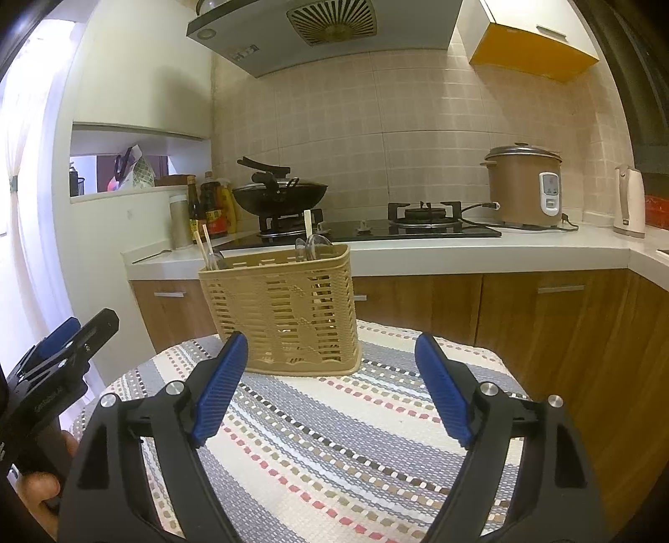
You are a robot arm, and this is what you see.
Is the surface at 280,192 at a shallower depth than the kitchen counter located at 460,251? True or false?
False

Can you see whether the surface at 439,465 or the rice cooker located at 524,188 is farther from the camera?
rice cooker located at 524,188

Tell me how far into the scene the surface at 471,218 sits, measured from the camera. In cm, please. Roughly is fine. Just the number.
81

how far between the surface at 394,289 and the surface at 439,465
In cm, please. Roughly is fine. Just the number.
35

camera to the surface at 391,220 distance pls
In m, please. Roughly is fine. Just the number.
0.74

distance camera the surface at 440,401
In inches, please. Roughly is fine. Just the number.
3

